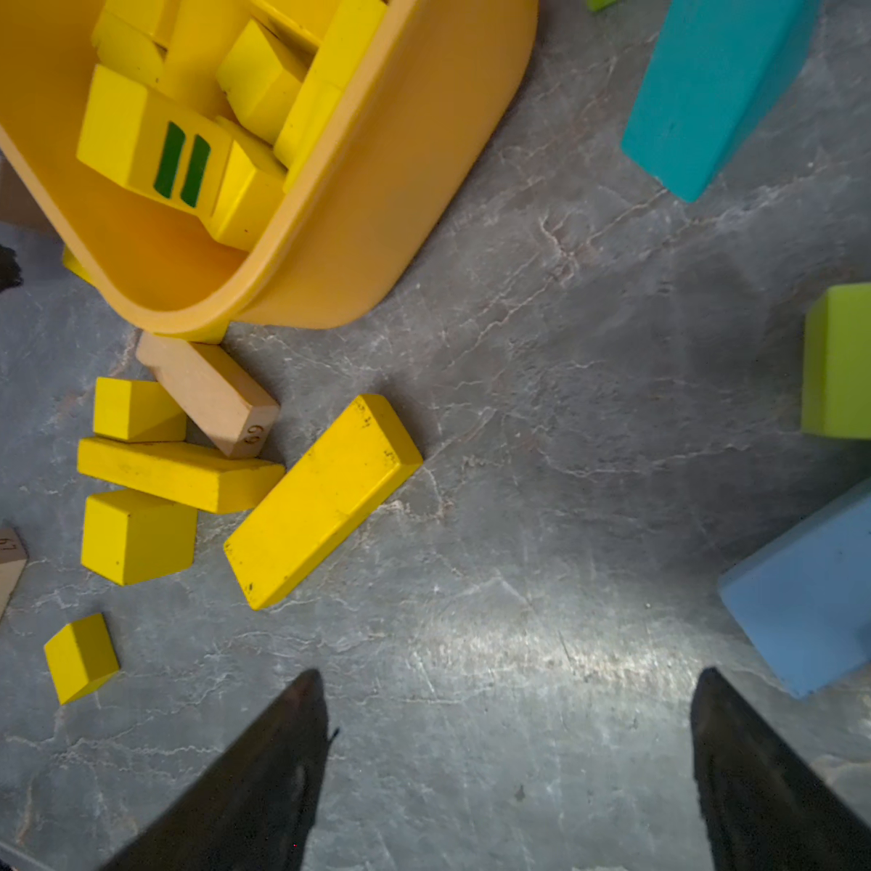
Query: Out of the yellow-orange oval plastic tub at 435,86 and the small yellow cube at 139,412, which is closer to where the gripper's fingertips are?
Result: yellow-orange oval plastic tub
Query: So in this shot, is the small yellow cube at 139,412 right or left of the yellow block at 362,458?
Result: left
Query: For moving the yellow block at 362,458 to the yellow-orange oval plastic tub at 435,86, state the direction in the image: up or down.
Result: up
